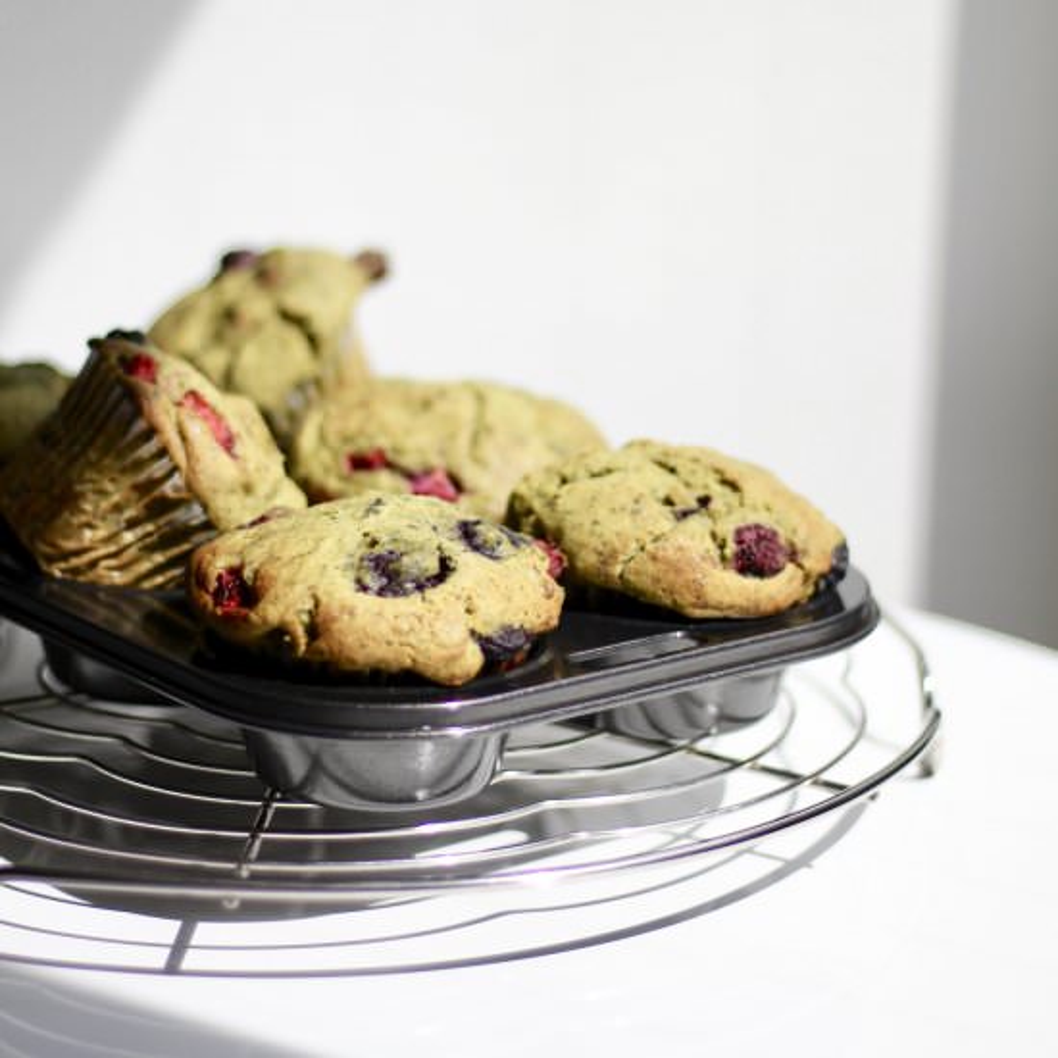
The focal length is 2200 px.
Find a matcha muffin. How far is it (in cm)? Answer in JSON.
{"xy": [377, 589], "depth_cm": 49.7}
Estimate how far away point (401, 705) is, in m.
0.474
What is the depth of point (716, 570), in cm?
53.9
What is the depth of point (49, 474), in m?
0.569
